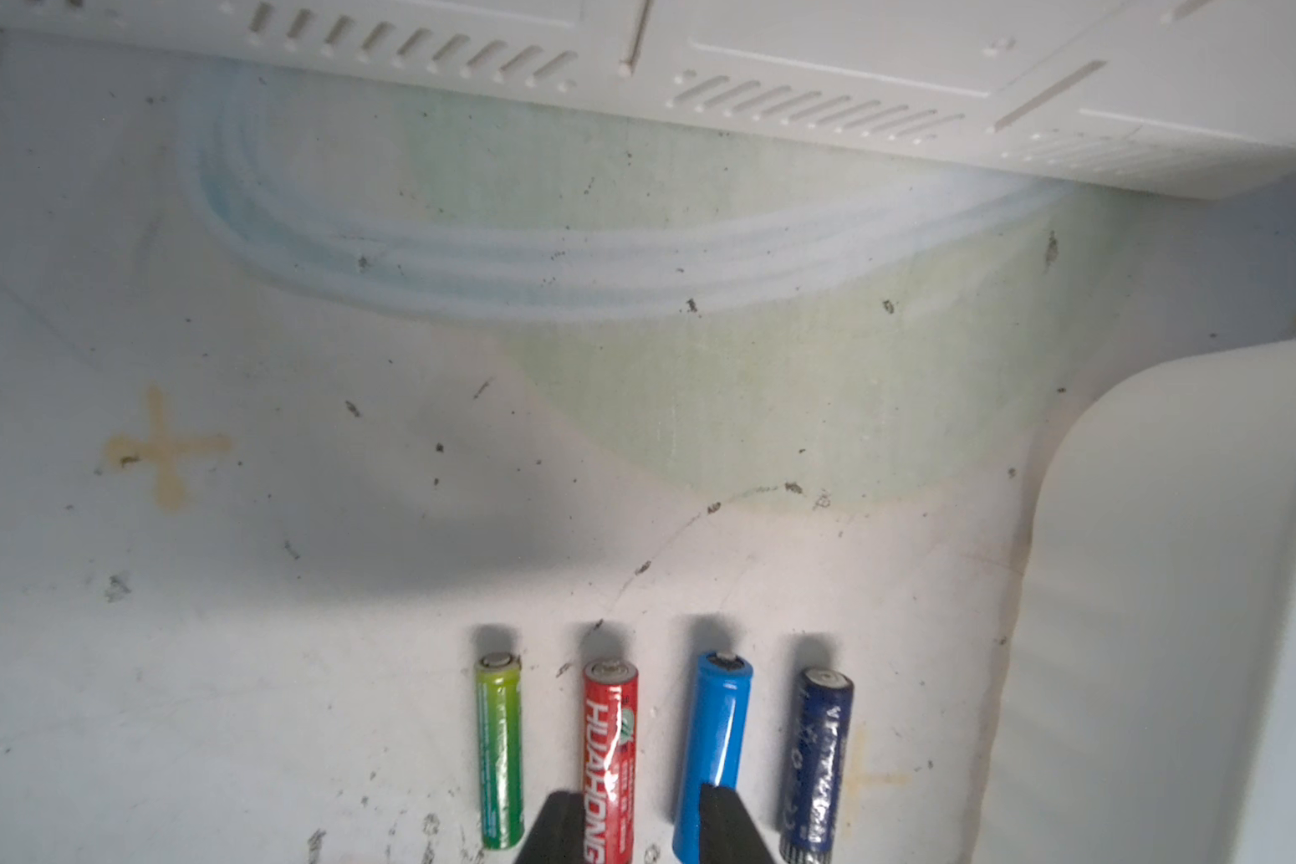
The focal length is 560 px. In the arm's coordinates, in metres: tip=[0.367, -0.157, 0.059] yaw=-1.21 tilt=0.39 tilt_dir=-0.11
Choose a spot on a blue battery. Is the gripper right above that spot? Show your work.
Blue battery: pixel (714, 740)
Going straight down, the gripper lands at: (615, 686)
Offset right in the image ≈ 0.024 m
Offset up in the image ≈ -0.015 m
Image right, in the arm's axes = (cos(yaw), sin(yaw)) = (cos(-1.21), sin(-1.21)) = (0.353, -0.936)
Image up, in the arm's axes = (-sin(yaw), cos(yaw)) = (0.936, 0.353)
Move = offset right · image right + offset up · image up = 0.024 · (0.353, -0.936) + (-0.015) · (0.936, 0.353) = (-0.006, -0.028) m
Target = tip + move = (0.367, -0.157) + (-0.006, -0.028) = (0.361, -0.185) m
Length of the move = √((-0.006)² + (-0.028)²) = 0.029 m
Lined up (within 0.02 m)? 0.029 ≥ 0.02, so no
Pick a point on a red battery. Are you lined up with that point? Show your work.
Red battery: pixel (610, 756)
Going straight down, the gripper lands at: (615, 686)
Offset right in the image ≈ -0.001 m
Offset up in the image ≈ -0.016 m
Image right, in the arm's axes = (cos(yaw), sin(yaw)) = (cos(-1.21), sin(-1.21)) = (0.353, -0.936)
Image up, in the arm's axes = (-sin(yaw), cos(yaw)) = (0.936, 0.353)
Move = offset right · image right + offset up · image up = -0.001 · (0.353, -0.936) + (-0.016) · (0.936, 0.353) = (-0.015, -0.005) m
Target = tip + move = (0.367, -0.157) + (-0.015, -0.005) = (0.352, -0.162) m
Length of the move = √((-0.015)² + (-0.005)²) = 0.016 m
Lined up (within 0.02 m)? 0.016 < 0.02, so yes
